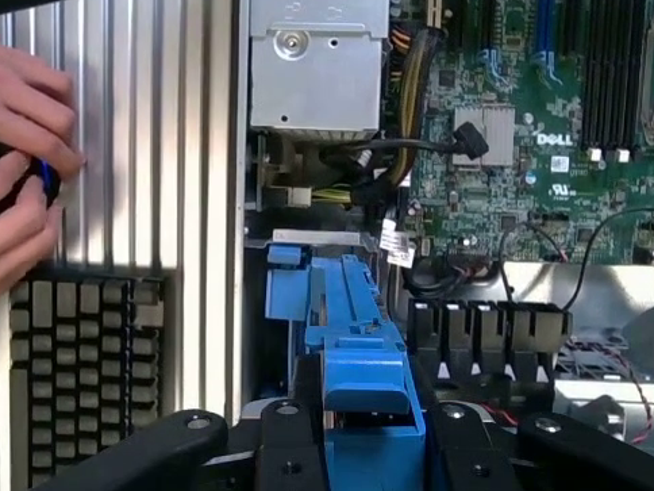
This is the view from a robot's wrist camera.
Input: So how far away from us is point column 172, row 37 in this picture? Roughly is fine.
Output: Depth: 41 cm.
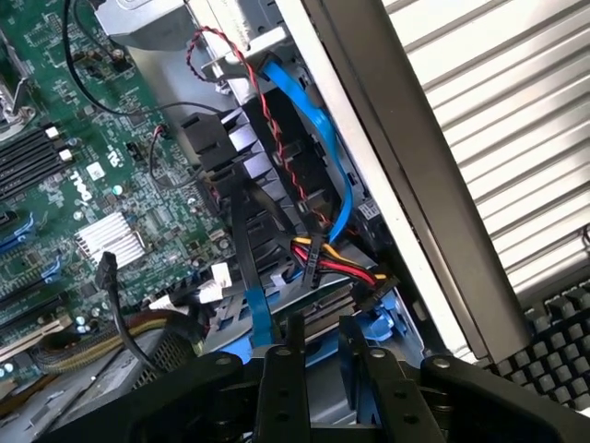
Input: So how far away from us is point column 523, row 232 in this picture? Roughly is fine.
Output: Depth: 37 cm.
